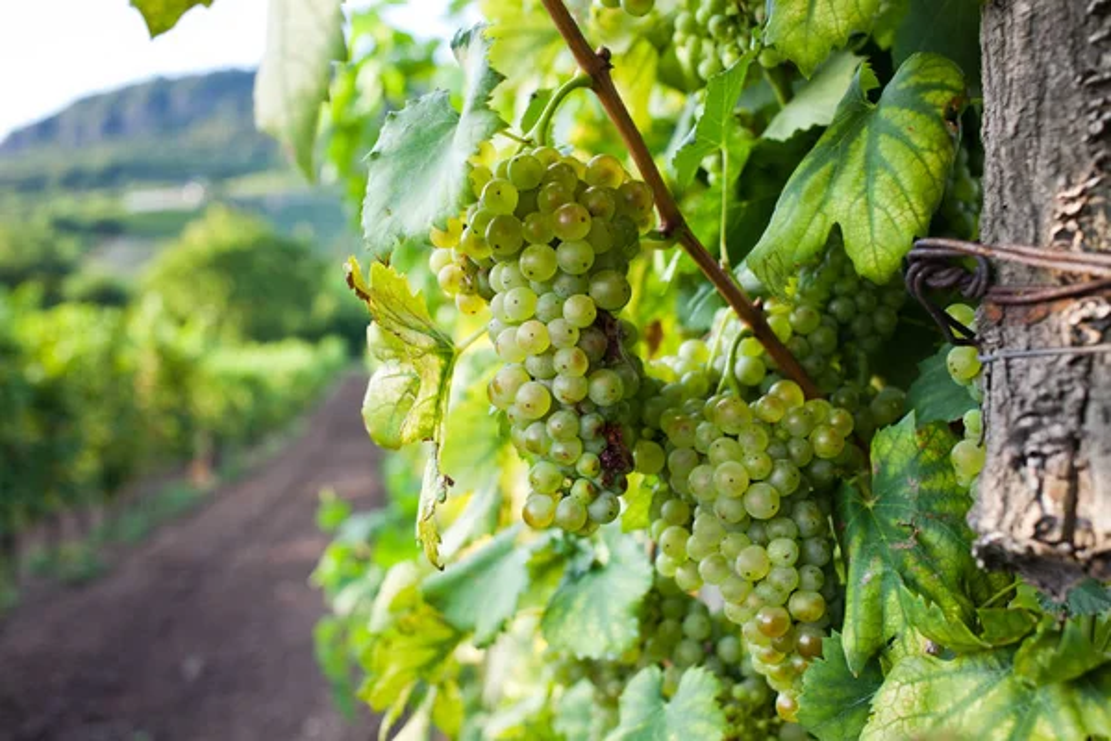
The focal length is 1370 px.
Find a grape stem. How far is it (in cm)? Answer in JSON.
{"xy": [554, 106], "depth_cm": 56.5}
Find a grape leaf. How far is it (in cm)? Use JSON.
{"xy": [904, 538], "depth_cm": 53.3}
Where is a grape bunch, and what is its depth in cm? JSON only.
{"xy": [561, 321], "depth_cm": 53.9}
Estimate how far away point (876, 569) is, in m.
0.531
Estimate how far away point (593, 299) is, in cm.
54.6
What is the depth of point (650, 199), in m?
0.561
